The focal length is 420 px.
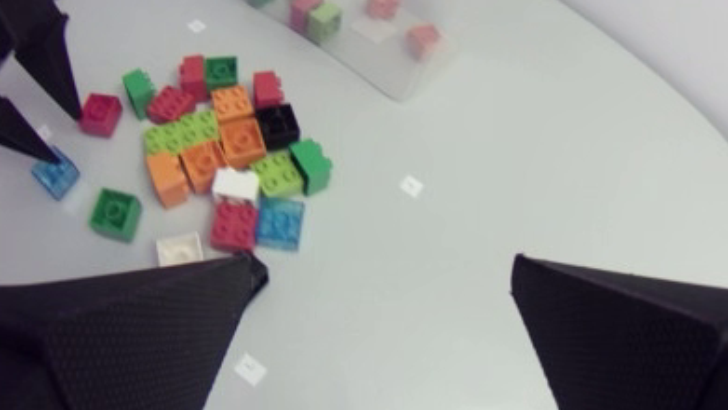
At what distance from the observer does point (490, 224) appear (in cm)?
35.2

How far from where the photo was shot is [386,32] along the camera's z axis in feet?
1.093

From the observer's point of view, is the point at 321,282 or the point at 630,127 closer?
the point at 321,282

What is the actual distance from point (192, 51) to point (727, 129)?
802mm

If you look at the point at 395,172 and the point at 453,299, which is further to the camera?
the point at 395,172

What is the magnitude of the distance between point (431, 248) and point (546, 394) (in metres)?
0.153

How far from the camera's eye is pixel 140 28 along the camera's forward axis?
38.7cm

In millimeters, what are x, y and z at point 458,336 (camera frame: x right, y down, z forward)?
(70, 100, 303)

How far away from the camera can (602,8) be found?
0.542 metres

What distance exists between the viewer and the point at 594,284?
68mm

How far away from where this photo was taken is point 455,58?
0.443 m

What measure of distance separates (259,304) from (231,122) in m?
0.152

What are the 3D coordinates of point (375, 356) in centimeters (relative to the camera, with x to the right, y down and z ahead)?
(0.7, 10.8, 28.7)

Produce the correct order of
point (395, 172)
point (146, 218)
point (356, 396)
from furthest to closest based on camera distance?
point (395, 172), point (146, 218), point (356, 396)

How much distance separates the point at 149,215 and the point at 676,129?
25.43 inches

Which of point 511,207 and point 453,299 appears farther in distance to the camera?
point 511,207

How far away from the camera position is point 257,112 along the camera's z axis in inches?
13.25

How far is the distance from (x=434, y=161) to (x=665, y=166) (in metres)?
0.321

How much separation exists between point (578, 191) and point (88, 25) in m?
0.565

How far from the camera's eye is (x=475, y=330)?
0.307 meters

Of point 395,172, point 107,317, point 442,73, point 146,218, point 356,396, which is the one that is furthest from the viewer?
point 442,73

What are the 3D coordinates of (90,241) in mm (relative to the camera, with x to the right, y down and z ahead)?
(-214, 34, 282)

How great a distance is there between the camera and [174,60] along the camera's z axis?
375 mm
